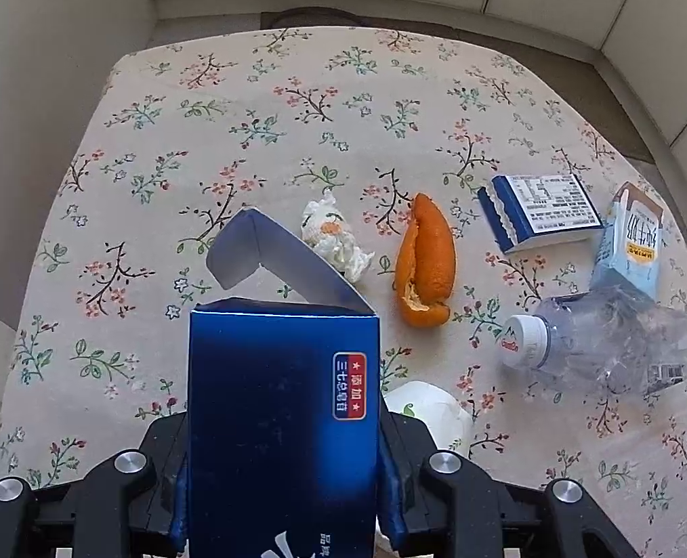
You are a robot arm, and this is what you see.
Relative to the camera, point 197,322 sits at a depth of 0.08 m.
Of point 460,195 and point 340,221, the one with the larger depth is point 460,195.
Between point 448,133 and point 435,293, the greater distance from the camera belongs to point 448,133.
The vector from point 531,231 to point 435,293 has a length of 0.10 m.
